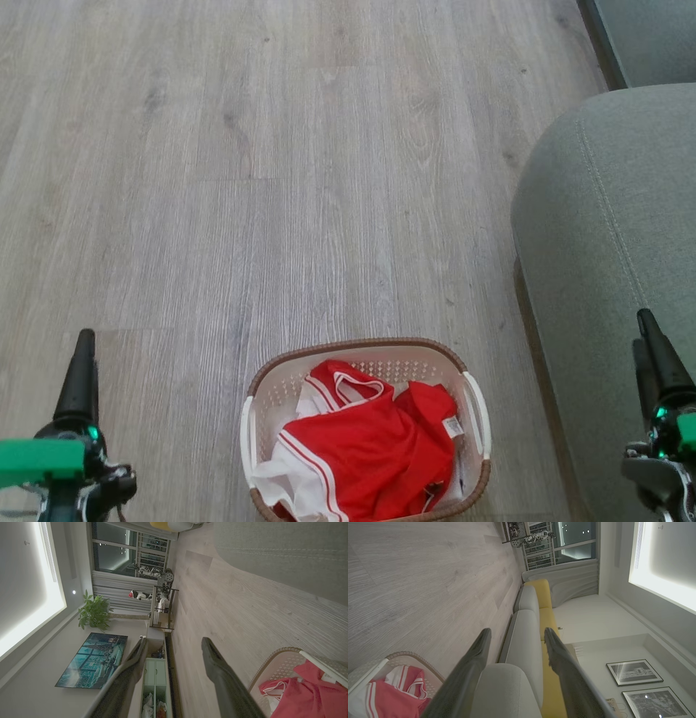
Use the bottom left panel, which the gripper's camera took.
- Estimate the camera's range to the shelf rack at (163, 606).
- ~298.7 centimetres
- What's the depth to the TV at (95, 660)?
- ~213.1 centimetres
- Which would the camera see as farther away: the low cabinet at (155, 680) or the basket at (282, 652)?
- the low cabinet
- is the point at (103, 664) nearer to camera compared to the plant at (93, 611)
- yes
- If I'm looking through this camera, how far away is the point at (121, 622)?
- ~314.2 centimetres
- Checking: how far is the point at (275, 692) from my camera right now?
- ~40.7 centimetres
